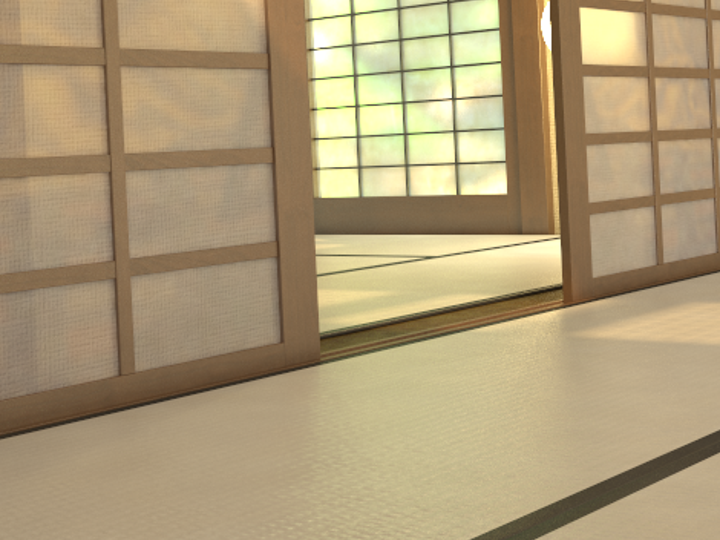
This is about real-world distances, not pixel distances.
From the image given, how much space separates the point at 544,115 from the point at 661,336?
10.6 ft

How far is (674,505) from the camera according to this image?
1.51 m

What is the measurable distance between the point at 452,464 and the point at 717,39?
8.73 ft

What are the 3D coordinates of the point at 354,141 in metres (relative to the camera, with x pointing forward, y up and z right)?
(6.68, 0.63, -0.03)

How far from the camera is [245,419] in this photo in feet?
7.06

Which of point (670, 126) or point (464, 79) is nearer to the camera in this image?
point (670, 126)

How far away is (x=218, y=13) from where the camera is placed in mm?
2512

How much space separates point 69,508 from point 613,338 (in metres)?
1.39

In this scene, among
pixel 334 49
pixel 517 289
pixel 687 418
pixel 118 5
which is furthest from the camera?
pixel 334 49

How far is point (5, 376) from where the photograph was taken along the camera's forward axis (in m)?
2.20

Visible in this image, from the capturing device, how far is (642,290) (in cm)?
356

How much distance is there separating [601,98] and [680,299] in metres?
0.59

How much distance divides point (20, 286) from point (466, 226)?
13.7ft

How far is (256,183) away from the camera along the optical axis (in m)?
2.60

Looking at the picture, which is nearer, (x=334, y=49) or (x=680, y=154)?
(x=680, y=154)

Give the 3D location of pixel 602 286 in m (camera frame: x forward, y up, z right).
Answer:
(3.54, -0.04, 0.64)

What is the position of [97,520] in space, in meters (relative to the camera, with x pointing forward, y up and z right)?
(1.61, -0.28, -0.30)

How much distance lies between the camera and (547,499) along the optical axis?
1.57 m

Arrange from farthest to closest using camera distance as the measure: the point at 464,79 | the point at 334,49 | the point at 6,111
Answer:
the point at 334,49 > the point at 464,79 > the point at 6,111

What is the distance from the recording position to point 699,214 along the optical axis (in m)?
3.97

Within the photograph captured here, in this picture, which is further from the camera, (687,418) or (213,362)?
(213,362)

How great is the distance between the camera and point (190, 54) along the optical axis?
8.07 ft

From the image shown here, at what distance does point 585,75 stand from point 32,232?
173 centimetres
